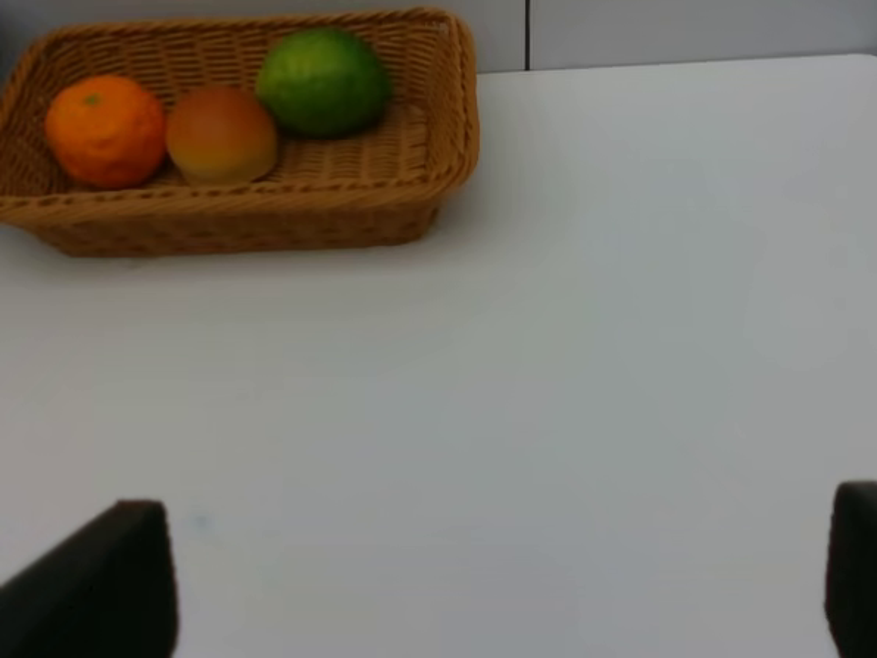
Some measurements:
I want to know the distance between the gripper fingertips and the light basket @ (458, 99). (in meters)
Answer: 0.446 m.
